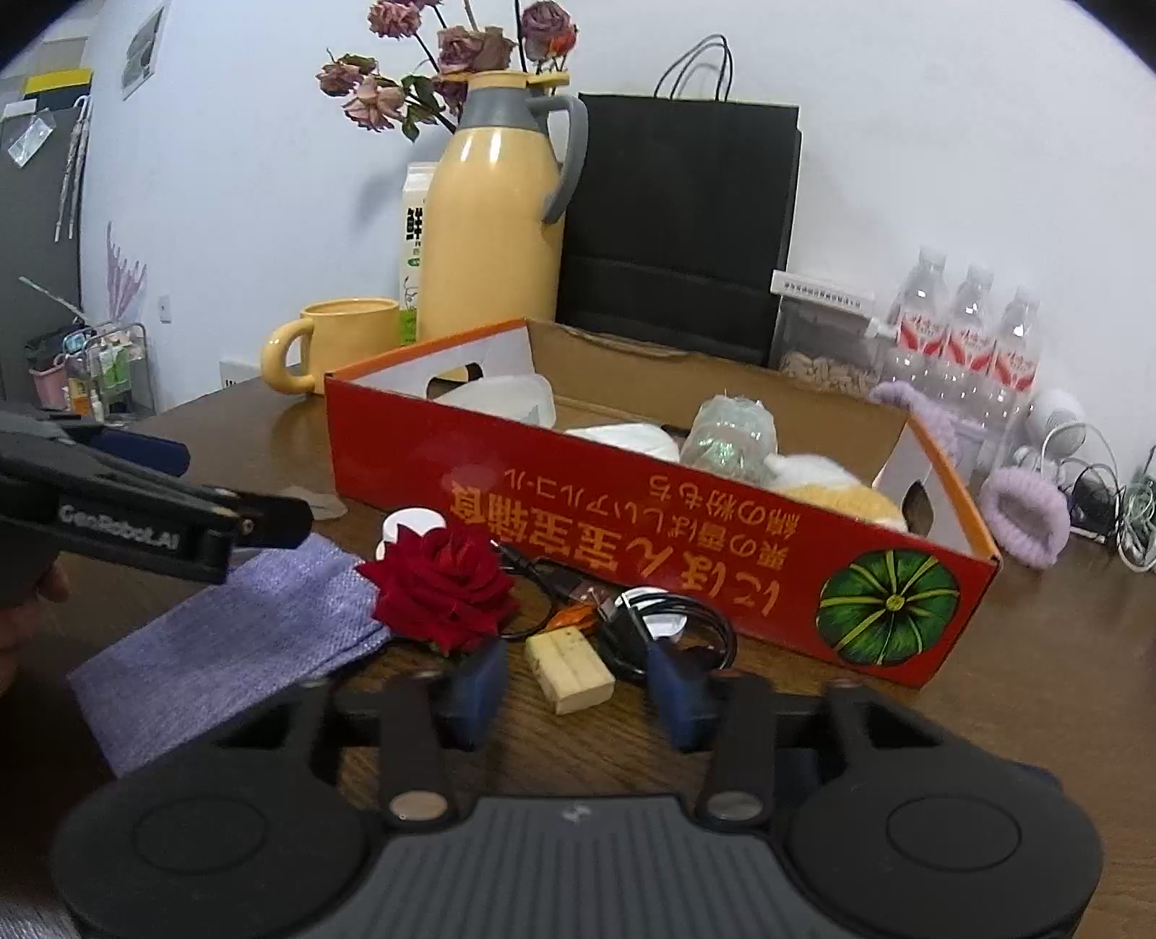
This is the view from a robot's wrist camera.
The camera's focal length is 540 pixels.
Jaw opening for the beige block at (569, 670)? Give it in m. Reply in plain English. To grasp the beige block at (569, 670), the gripper must open about 0.024 meters.
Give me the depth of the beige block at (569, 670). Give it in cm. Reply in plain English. Seen from the camera, the beige block at (569, 670) lies at a depth of 18.3 centimeters.
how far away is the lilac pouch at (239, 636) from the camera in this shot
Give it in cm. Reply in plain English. In this image, the depth of the lilac pouch at (239, 636) is roughly 17.9 centimeters.
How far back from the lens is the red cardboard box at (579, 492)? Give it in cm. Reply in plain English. The z-distance from the camera to the red cardboard box at (579, 492) is 22.2 centimeters.
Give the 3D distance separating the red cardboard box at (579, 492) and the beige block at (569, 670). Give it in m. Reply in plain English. A straight line from the red cardboard box at (579, 492) to the beige block at (569, 670) would be 0.075 meters long.
